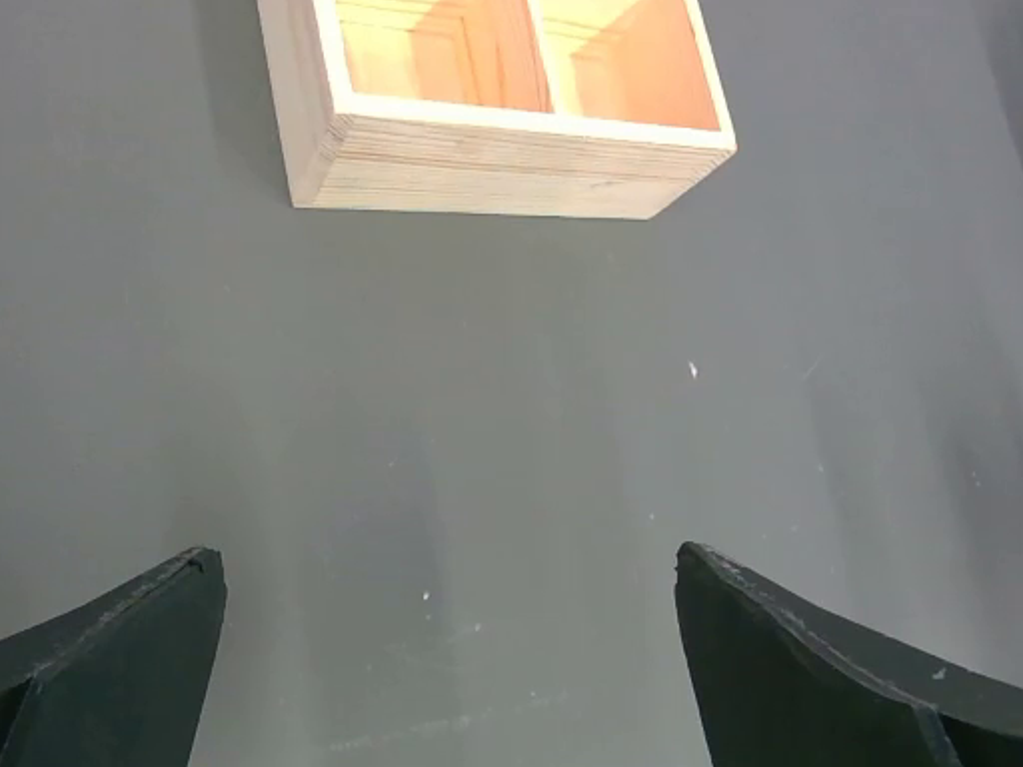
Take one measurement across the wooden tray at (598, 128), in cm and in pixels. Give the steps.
Physical span ≈ 16.6 cm
Edge pixels: (276, 100), (724, 100)
Span in pixels = 724 − 276 = 448 px
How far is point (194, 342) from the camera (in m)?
0.250
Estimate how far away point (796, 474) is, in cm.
34.1
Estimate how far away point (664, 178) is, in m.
0.304
